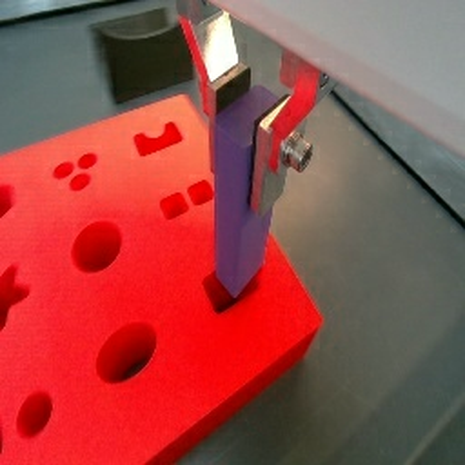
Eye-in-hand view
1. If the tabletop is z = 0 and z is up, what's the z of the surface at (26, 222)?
It's 5.2 centimeters up.
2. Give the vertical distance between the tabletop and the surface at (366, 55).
Its height is 19.4 centimeters.
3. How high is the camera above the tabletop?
It's 22.7 centimeters up.
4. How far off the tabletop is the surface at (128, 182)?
Its height is 5.1 centimeters.
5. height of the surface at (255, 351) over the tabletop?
It's 4.9 centimeters up.
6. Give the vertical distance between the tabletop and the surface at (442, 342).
It's 0.0 centimeters up.
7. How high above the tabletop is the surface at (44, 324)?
It's 5.1 centimeters up.
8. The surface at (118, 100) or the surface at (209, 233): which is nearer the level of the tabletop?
It's the surface at (118, 100).
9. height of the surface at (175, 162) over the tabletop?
Its height is 5.0 centimeters.
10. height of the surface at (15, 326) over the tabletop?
Its height is 5.2 centimeters.
